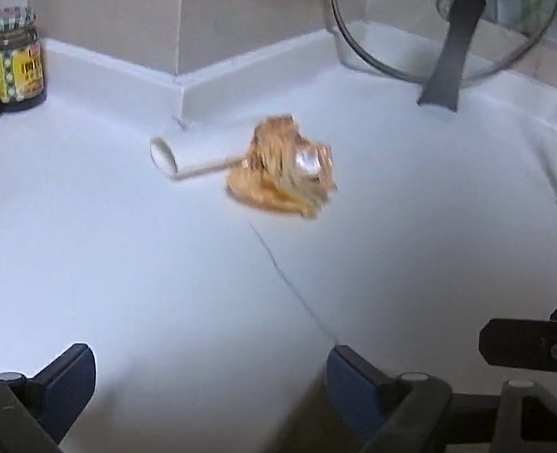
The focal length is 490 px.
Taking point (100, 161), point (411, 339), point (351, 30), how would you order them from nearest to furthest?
point (411, 339), point (100, 161), point (351, 30)

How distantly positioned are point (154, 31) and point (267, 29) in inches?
5.90

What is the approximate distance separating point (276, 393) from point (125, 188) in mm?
204

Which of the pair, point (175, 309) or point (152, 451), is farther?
point (175, 309)

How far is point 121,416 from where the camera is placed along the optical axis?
0.700 ft

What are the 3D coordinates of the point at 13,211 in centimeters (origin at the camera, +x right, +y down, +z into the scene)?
(-19.0, -1.1, 31.9)

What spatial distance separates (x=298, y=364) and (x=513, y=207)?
299 millimetres

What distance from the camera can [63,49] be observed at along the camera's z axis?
44.7 centimetres

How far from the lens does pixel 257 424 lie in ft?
0.735

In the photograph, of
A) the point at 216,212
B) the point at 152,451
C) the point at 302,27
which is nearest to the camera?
the point at 152,451

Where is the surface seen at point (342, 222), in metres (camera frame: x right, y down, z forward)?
(0.048, -0.003, 0.370)

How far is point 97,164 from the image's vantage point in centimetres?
38.3

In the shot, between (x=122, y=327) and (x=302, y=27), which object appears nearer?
(x=122, y=327)

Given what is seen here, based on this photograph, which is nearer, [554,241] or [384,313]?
[384,313]

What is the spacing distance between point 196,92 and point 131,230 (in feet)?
0.498

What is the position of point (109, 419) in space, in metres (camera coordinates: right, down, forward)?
(-0.078, 0.092, 0.211)

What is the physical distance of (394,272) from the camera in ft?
1.094

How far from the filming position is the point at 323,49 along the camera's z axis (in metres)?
0.616

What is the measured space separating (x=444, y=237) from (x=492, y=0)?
1.658 feet

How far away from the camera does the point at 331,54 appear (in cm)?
64.5

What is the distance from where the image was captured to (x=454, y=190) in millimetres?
447

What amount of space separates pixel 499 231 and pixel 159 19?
34.5cm

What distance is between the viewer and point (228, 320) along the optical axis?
0.902ft
